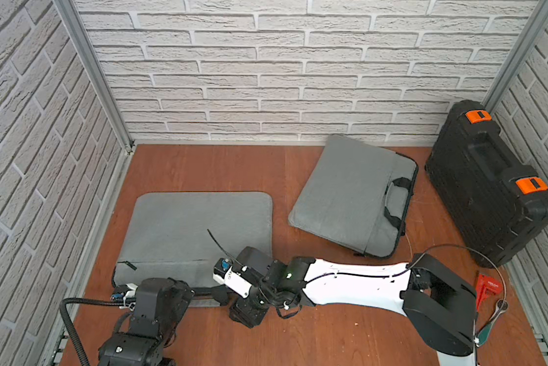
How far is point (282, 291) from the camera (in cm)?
62.5
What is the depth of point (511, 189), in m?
0.780
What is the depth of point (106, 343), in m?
0.570
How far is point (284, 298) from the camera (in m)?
0.616
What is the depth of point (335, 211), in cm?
102.2
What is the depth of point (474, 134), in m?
0.884
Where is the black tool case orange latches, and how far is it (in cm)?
(494, 202), 84.2 cm
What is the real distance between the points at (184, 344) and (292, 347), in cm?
25.0
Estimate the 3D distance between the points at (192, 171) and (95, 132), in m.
0.305
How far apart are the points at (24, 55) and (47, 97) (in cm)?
10.6
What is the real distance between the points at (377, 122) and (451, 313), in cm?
81.2
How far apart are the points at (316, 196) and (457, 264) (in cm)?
42.3
